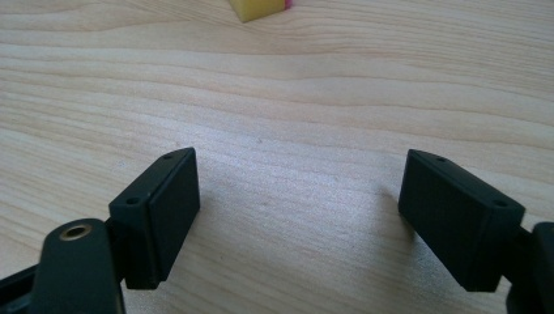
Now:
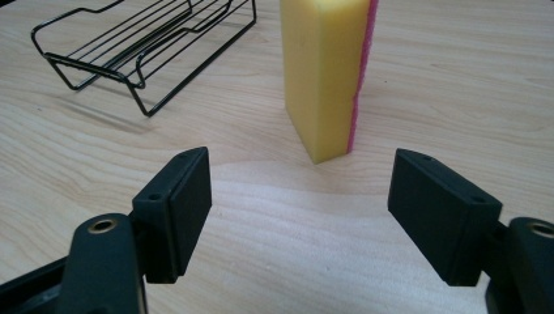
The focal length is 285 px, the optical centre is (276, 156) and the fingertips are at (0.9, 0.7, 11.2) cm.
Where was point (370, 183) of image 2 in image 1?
[316, 41]
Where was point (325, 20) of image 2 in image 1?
out of view
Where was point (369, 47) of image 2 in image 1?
out of view
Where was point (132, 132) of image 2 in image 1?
out of view
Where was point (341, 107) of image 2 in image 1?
out of view
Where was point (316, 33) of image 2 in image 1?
out of view
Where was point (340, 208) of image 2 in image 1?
[277, 71]
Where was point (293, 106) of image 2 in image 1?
out of view
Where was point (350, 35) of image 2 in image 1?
out of view
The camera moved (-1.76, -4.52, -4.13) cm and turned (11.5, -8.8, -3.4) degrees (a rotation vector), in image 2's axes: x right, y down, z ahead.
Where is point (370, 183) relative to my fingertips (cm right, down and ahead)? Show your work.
Same point in image 1: (316, 41)
Lens distortion: small
Corrected for the turn = (316, 41) rotated by (-11.5, 8.8, 3.4) degrees = (363, 104)
Shift in y = 104 − 183 = -79 px
Pixels from centre = 104 − 156 = -52 px
Depth = (focal length × move down − pixels from centre × move ahead) / shift = (285 × (-4.52) − (-52) × (-4.13)) / (-79) = (-1288.2 − 214.76) / (-79) = -1502.96 / (-79) = 19.0 cm
Right of the camera = (x − centre x) × depth / focal length = (370 − 276) × 19.0 / 285 = 6.3 cm
Down from the camera = (y − centre y) × depth / focal length = (183 − 156) × 19.0 / 285 = 1.8 cm
From the fingertips = (right, down, depth) − fingertips = (6.3, 1.8, 19.0) − (0.9, 0.7, 11.2) = (5.4, 1.1, 7.8) cm
Between the fingers? no
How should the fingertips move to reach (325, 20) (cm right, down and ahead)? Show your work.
Same point in image 1: out of view, so can't triangulate
Depth by eye ≈ 13.0 cm
Right of the camera = (x − centre x) × depth / focal length = (325 − 276) × 13.0 / 285 = 2.2 cm
Down from the camera = (y − centre y) × depth / focal length = (20 − 156) × 13.0 / 285 = -6.2 cm
From the fingertips = (right, down, depth) − fingertips = (2.2, -6.2, 13.0) − (0.9, 0.7, 11.2) = (1.3, -6.9, 1.8) cm
Between the fingers? no
